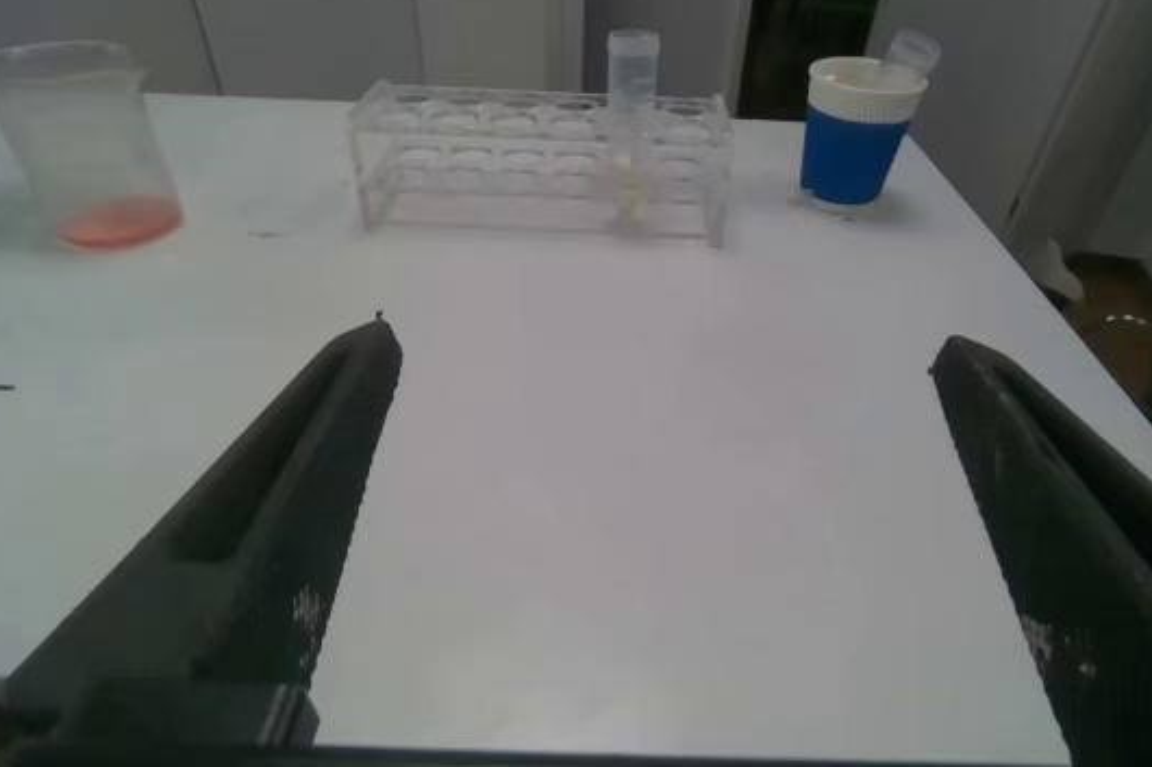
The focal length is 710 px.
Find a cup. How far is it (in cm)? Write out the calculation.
Pixel: (861, 111)
Opposite edges: (858, 202), (869, 59)
Apparent size = √((869 − 858)² + (202 − 59)²) = 143 px
True size ≈ 10.1 cm
Distance from the camera = focal length × true size / apparent size = 710 × 10.1 / 143 = 50.1 cm
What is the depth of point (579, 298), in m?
0.410
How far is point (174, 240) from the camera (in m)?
0.449
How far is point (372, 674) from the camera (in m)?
0.232
